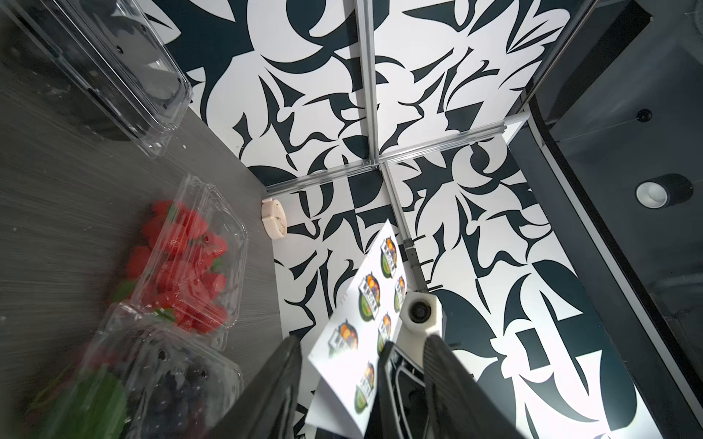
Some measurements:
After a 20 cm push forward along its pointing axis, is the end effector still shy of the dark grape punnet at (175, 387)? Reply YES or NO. NO
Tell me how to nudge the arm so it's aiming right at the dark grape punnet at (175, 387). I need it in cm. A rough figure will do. 19 cm left / 18 cm down
